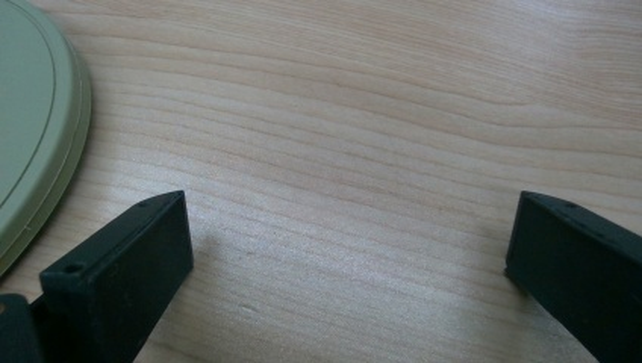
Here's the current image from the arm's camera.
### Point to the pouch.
This photo doesn't show any pouch.

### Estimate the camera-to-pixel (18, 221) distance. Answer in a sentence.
That's 8.9 centimeters.

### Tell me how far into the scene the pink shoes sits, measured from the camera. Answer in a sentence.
I can't tell, because I don't see any pink shoes.

